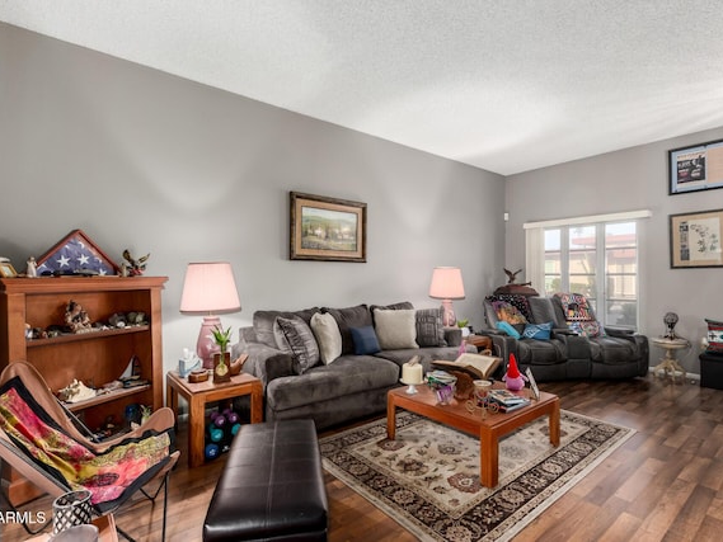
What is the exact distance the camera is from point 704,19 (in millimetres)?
2416

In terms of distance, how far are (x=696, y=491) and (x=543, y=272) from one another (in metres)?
3.99

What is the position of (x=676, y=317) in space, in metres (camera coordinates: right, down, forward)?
(3.68, 0.55, 4.42)

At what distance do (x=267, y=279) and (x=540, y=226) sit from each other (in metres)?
4.29

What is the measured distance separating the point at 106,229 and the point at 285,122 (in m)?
1.88

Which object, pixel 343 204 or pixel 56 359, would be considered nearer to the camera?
pixel 56 359

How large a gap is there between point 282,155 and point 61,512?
326cm

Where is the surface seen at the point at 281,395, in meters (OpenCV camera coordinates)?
(-0.57, 0.89, 2.72)

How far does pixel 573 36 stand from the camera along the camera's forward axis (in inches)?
102

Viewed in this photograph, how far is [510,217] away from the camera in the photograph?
6245 millimetres

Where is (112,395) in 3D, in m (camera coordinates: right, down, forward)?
(-1.59, 0.79, 2.42)

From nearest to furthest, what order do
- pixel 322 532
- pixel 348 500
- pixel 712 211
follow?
pixel 322 532
pixel 348 500
pixel 712 211

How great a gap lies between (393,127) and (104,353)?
3447 mm

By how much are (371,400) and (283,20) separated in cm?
289

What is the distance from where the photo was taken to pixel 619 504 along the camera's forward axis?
2.04 metres

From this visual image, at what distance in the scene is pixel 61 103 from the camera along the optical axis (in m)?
2.65

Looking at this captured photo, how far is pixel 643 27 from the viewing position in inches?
98.2

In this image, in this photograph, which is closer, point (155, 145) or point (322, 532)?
point (322, 532)

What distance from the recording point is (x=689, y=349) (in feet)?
14.6

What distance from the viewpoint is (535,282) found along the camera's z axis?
19.3 feet

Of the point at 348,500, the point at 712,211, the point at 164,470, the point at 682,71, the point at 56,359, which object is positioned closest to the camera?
the point at 164,470

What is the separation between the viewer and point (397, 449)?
8.70 ft
